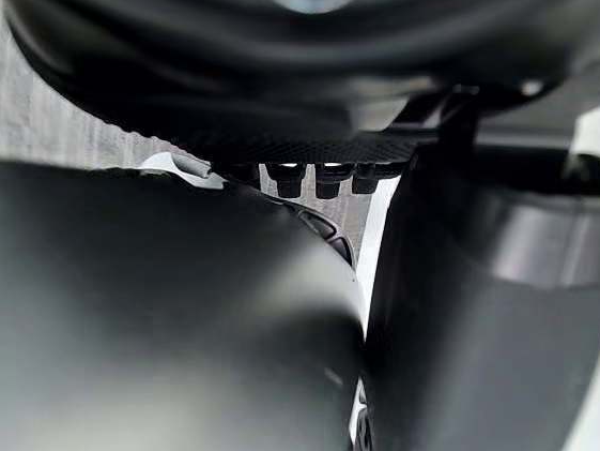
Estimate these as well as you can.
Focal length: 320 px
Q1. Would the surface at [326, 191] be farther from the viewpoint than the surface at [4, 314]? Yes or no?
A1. Yes

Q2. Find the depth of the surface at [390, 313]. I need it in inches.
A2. 2 in

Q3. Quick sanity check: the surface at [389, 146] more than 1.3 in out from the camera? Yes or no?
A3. Yes

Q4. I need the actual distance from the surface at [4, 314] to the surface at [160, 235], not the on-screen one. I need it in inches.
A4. 1 in

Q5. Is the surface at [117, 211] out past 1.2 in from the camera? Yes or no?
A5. Yes

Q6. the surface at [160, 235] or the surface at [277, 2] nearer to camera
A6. The surface at [277, 2]

